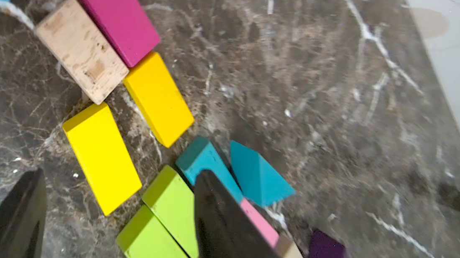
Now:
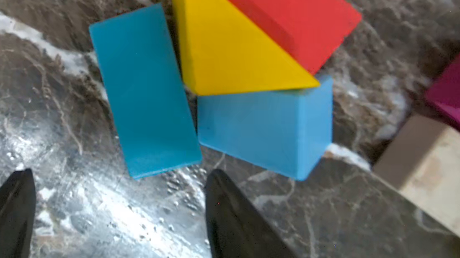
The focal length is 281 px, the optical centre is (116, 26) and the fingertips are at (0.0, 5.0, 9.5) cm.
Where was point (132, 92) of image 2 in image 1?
out of view
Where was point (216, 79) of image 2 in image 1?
out of view
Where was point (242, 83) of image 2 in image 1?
out of view
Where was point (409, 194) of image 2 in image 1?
[42, 33]
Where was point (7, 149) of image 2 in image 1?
out of view
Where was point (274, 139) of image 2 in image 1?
out of view
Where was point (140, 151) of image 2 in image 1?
out of view
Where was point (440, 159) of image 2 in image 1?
[63, 14]
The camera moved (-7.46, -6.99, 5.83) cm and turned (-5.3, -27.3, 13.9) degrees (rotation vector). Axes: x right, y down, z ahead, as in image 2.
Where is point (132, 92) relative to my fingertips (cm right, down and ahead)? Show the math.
Same point in image 1: out of view, so can't triangulate
Depth by eye: about 10.8 cm
Right of the camera = (x - centre x) * depth / focal length = (132 - 116) * 10.8 / 281 = 0.6 cm
Down from the camera = (y - centre y) * depth / focal length = (92 - 26) * 10.8 / 281 = 2.5 cm
From the fingertips = (right, down, depth) - fingertips = (0.6, 2.5, 10.8) - (0.0, 5.0, 9.5) = (0.6, -2.5, 1.3) cm
Would the fingertips close on that exact spot? no
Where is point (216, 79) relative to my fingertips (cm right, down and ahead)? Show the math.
Same point in image 1: out of view, so can't triangulate
Depth by eye: about 9.3 cm
Right of the camera = (x - centre x) * depth / focal length = (216 - 116) * 9.3 / 281 = 3.3 cm
Down from the camera = (y - centre y) * depth / focal length = (79 - 26) * 9.3 / 281 = 1.8 cm
From the fingertips = (right, down, depth) - fingertips = (3.3, 1.8, 9.3) - (0.0, 5.0, 9.5) = (3.3, -3.2, -0.2) cm
Would the fingertips close on that exact spot? no
